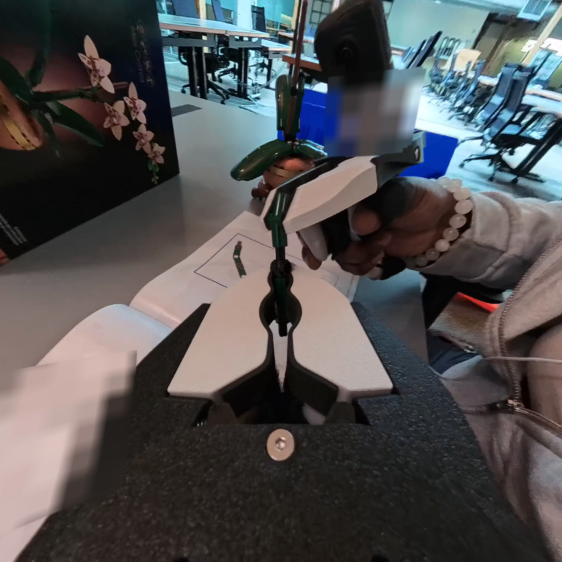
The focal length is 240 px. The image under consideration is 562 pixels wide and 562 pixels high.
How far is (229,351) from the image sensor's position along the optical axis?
7.5 cm

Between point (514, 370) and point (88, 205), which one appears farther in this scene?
point (88, 205)

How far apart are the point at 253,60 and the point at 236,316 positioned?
5491mm

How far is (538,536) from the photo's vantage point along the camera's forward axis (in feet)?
0.43

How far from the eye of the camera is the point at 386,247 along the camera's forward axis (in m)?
0.20

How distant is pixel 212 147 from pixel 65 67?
29.0 centimetres

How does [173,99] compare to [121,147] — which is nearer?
[121,147]

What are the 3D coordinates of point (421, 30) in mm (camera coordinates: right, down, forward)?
(2855, -5085, 4777)

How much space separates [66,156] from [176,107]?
1.708 feet

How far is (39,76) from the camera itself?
0.18 metres

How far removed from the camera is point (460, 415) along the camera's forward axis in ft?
0.19

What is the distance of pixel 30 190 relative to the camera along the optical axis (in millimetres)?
207

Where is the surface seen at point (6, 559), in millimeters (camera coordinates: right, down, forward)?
(-123, 124, 105)

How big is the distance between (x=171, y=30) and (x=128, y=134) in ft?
8.99

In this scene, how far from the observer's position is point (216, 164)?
419 mm

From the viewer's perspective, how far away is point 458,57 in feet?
15.76

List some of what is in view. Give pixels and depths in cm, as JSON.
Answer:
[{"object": "open instruction booklet", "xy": [219, 267], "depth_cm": 25.0}, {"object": "grey table", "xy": [121, 231], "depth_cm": 26.4}, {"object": "dark set box", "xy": [79, 121], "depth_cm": 22.1}, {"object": "bent dark green stem segment", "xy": [278, 234], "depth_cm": 10.9}, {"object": "partly built orchid model", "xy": [282, 164], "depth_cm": 29.2}]

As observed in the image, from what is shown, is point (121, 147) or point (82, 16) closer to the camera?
point (82, 16)
